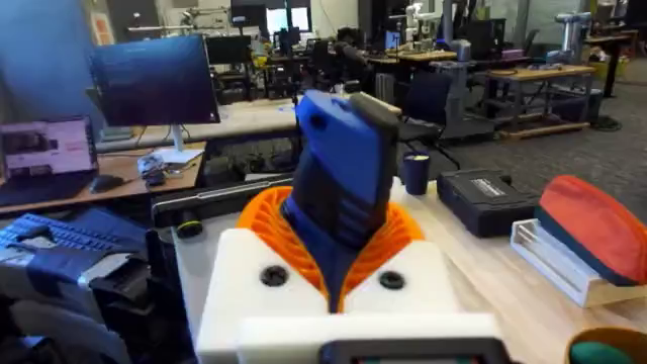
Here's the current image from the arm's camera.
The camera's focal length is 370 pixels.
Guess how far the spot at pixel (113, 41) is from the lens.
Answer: approximately 3.27 m
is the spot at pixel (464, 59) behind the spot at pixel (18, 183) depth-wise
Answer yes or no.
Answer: yes
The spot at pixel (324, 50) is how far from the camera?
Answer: approximately 4.68 m
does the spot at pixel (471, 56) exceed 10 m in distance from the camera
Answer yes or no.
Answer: no
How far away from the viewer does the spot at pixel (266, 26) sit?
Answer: approximately 5.21 m
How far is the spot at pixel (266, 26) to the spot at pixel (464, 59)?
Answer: approximately 2.74 m
